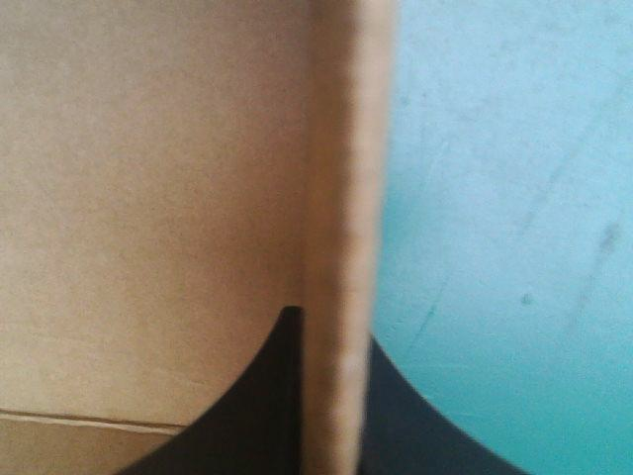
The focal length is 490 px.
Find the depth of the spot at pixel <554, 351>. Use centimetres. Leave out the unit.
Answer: 19.6
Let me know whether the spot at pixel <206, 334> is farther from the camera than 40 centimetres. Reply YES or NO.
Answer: NO
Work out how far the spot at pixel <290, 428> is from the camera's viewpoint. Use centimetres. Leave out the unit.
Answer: 7.1
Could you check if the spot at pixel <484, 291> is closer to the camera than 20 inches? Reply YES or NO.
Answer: YES
